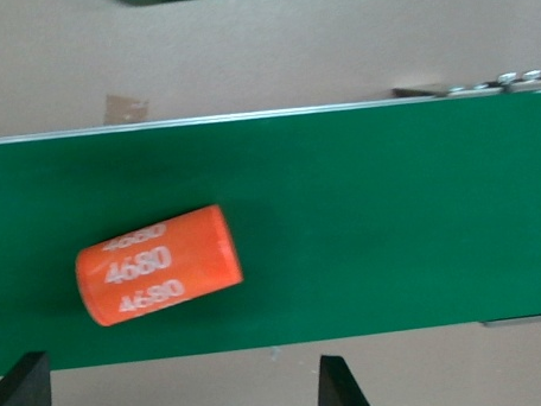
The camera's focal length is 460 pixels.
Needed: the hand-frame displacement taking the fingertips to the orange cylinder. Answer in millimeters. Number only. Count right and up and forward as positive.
(-19, 16, 78)
